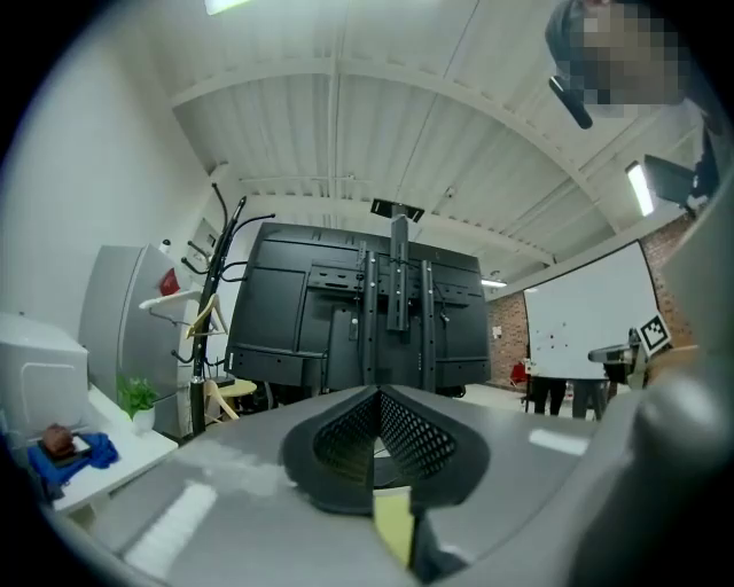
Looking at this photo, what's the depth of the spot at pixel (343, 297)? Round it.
26 in or so.

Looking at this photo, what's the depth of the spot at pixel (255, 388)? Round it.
48 in or so.

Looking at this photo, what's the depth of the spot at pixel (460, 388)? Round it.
89 in or so.

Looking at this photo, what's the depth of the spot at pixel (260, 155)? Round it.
54 in or so.

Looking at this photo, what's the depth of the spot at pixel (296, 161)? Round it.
59 in or so.

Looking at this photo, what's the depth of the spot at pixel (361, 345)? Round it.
21 in or so.

